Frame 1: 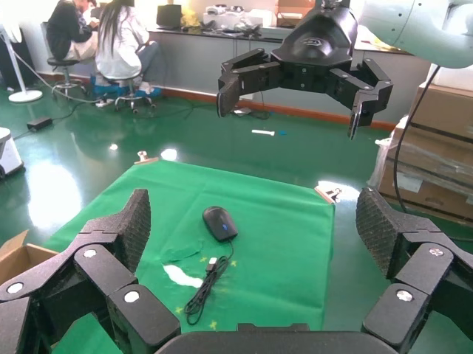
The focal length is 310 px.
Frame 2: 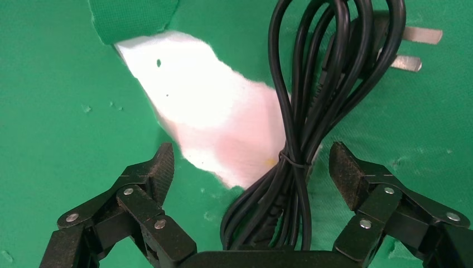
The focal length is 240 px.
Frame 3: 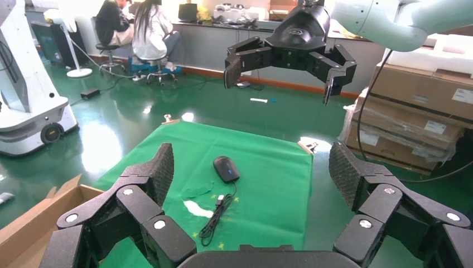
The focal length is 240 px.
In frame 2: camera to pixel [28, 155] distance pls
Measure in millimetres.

260

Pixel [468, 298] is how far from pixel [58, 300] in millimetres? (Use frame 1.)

121

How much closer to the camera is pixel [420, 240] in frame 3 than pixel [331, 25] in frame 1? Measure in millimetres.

247

